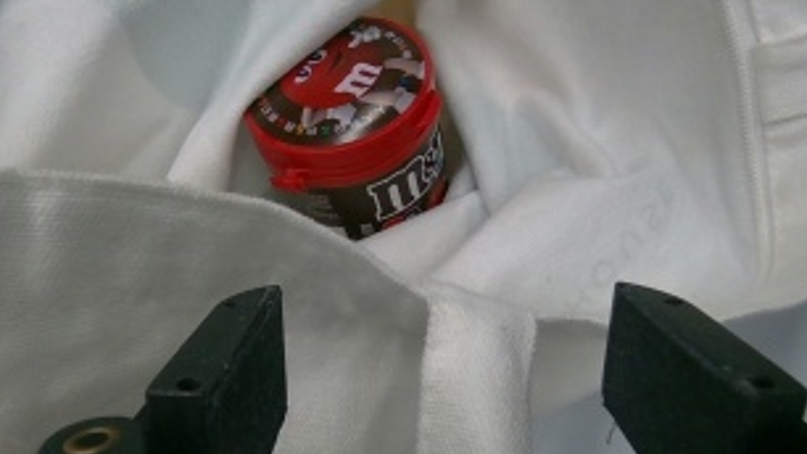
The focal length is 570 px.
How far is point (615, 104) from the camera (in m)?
0.207
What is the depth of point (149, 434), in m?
0.069
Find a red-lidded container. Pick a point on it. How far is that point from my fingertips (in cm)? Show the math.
Where the fingertips would meet: pixel (437, 330), depth: about 11.4 cm
Red-lidded container: pixel (344, 122), depth: about 17.5 cm
Ahead = object depth - fingertip depth = 17.5 - 11.4 = 6.1 cm
Right of the fingertips: about -2.3 cm
Down from the fingertips: about -5.9 cm
Straight-line distance = sqrt(ahead^2 + right^2 + down^2) = sqrt(6.1^2 + (-2.3)^2 + (-5.9)^2) = 8.8 cm
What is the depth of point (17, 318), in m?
0.097
